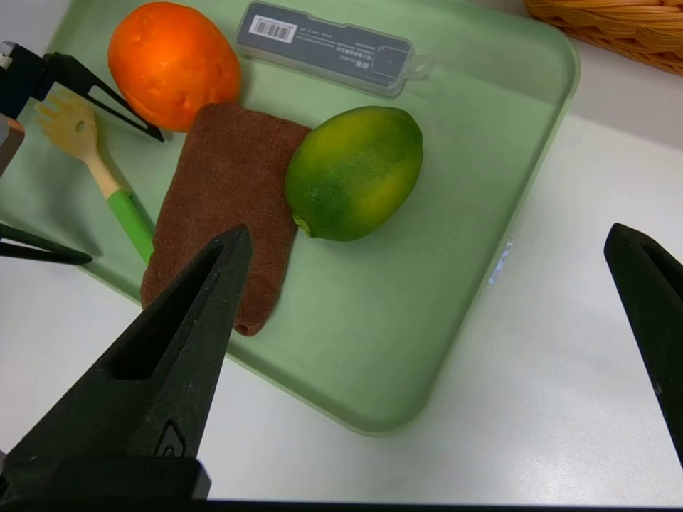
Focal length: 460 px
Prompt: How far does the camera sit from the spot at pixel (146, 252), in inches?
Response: 12.8 in

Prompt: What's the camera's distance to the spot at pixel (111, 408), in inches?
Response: 2.8 in

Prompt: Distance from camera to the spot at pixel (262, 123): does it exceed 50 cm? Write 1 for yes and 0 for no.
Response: 0

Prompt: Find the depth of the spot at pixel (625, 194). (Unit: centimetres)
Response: 25.4 cm

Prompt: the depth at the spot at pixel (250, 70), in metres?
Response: 0.340 m

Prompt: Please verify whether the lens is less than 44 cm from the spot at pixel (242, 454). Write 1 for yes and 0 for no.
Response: 1

